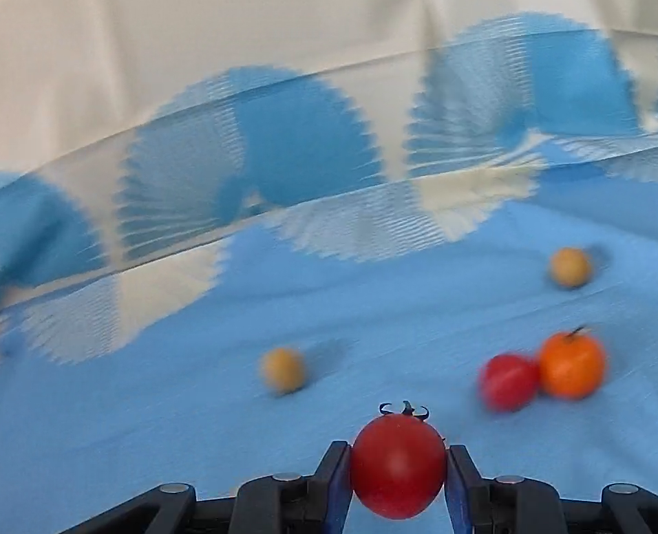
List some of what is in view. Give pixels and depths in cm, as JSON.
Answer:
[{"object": "red cherry tomato", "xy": [399, 466], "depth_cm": 11.9}, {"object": "orange tomato", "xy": [572, 363], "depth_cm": 22.9}, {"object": "blue cloth", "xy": [383, 333], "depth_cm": 32.1}]

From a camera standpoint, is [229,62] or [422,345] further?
[229,62]

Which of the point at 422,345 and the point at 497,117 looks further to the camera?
the point at 497,117

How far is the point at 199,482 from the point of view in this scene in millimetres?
260

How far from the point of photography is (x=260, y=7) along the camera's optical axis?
450mm

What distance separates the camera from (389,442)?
124mm

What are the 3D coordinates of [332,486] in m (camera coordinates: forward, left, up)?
(0.101, 0.000, -0.046)

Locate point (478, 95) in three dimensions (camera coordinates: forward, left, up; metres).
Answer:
(0.478, -0.142, 0.173)

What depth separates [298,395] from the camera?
0.973ft

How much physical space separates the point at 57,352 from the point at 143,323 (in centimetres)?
9.5

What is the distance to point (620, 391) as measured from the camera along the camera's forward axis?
224mm

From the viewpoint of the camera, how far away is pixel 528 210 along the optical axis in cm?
37.9

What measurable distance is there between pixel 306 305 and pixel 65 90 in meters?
0.335

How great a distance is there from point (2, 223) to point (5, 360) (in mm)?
141

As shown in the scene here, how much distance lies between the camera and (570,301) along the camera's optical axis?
29.2 centimetres

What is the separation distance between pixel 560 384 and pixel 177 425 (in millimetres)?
228

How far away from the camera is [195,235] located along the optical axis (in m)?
0.500

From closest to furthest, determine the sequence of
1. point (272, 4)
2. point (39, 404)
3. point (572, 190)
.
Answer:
point (39, 404) → point (572, 190) → point (272, 4)
